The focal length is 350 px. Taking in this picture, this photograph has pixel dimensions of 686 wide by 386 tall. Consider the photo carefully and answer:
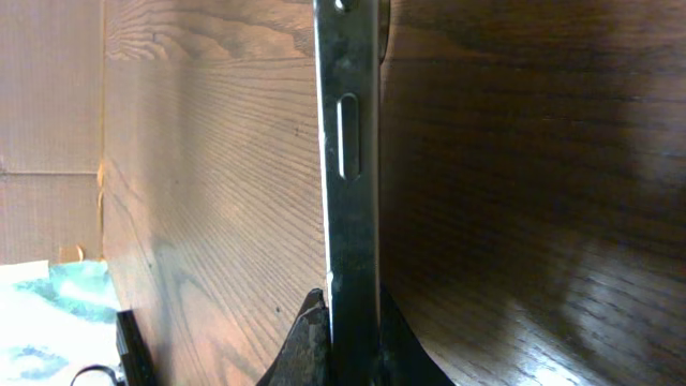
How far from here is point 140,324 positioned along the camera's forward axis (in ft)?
1.628

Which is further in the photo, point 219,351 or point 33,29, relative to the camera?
point 33,29

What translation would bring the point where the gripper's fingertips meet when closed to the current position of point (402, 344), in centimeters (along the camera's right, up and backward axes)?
(1.2, 0.6, 3.0)

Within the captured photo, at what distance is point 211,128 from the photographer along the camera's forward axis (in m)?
0.262

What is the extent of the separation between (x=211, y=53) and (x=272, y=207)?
0.142 metres

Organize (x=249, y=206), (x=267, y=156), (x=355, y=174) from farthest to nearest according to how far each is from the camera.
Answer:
(x=249, y=206) > (x=267, y=156) > (x=355, y=174)

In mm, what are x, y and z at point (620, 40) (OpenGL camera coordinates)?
(60, 33, -74)

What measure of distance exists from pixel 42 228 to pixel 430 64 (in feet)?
3.128

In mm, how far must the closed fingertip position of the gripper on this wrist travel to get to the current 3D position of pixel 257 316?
134

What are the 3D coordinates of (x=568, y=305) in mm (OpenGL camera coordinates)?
(55, -27, -83)

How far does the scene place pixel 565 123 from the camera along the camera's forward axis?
83mm

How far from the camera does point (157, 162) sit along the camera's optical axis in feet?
1.291

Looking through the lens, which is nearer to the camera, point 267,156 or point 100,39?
point 267,156

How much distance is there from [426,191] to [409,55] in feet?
0.153

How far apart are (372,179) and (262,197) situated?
0.149 meters

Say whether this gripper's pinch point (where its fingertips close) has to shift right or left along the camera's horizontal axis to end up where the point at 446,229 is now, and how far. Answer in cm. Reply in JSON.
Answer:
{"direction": "right", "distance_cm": 3.3}

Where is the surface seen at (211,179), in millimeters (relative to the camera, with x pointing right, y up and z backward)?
(-98, 9, -265)

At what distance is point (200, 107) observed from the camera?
0.918ft

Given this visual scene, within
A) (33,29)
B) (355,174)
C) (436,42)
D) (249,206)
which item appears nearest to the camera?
(355,174)

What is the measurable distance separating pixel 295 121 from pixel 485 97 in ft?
0.323

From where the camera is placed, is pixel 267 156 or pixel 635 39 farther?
pixel 267 156

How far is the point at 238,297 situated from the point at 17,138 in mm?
766

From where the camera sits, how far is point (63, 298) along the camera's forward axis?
0.825 meters

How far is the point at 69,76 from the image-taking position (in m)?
0.722

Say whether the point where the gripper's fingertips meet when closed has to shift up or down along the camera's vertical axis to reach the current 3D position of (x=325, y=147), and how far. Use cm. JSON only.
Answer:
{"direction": "up", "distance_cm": 4.3}

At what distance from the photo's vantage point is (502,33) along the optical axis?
0.307ft

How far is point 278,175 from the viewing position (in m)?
0.188
